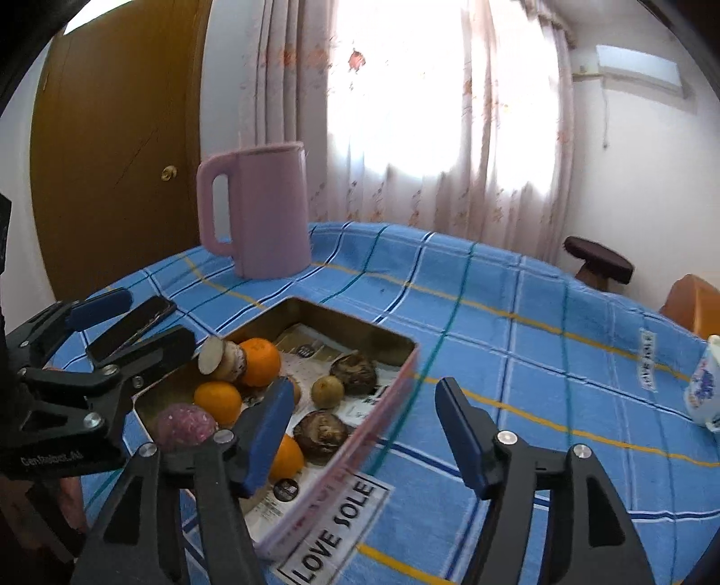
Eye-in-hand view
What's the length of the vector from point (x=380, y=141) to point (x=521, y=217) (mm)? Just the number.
1270
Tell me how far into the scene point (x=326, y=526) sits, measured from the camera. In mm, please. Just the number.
133
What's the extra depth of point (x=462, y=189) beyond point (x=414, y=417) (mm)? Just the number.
1019
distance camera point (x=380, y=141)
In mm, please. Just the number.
1002
